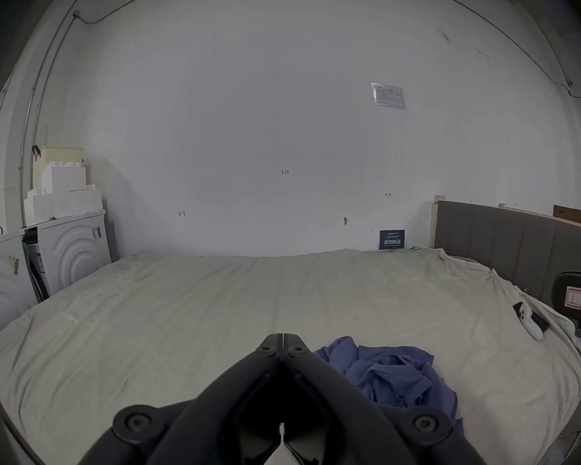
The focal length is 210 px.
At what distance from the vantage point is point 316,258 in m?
1.040

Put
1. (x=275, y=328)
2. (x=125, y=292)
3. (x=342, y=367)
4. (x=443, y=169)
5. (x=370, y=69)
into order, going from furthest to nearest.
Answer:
(x=443, y=169), (x=370, y=69), (x=125, y=292), (x=275, y=328), (x=342, y=367)

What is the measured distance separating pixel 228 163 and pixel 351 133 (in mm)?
721

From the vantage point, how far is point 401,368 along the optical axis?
0.809ft

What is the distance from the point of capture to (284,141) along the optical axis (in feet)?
3.621

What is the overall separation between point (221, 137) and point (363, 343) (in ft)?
3.905

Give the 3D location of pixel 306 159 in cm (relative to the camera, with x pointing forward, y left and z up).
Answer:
(112.1, -8.8, 40.7)

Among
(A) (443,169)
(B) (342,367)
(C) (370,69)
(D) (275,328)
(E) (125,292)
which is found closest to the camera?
(B) (342,367)

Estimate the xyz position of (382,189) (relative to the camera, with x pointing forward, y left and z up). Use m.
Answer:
(1.147, -0.538, 0.256)

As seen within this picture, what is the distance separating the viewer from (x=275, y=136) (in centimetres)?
109.8

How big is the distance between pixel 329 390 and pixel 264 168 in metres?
1.159

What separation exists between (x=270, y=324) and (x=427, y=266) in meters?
0.754

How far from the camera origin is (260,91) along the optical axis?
1.045 m

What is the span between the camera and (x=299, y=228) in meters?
1.187

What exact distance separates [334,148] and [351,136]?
128 mm

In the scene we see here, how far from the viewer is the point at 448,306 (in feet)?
1.633

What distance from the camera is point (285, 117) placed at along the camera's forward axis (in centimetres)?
107.8

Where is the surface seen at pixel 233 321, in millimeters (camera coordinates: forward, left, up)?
(506, 148, -234)

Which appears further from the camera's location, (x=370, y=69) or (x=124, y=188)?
(x=124, y=188)

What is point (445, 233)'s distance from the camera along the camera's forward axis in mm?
976

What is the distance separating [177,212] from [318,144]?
92.4cm

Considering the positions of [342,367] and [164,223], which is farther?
[164,223]
